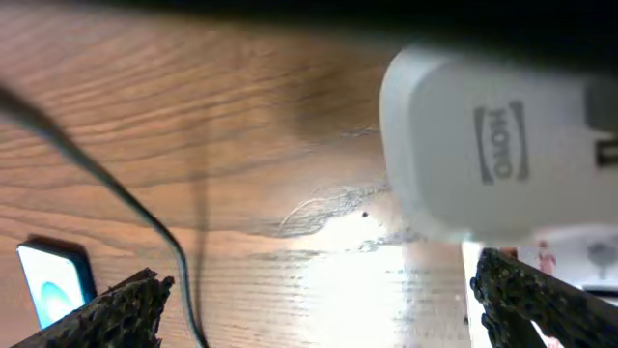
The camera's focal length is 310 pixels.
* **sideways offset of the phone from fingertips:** Left by 0.188 m
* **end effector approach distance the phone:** 0.108 m
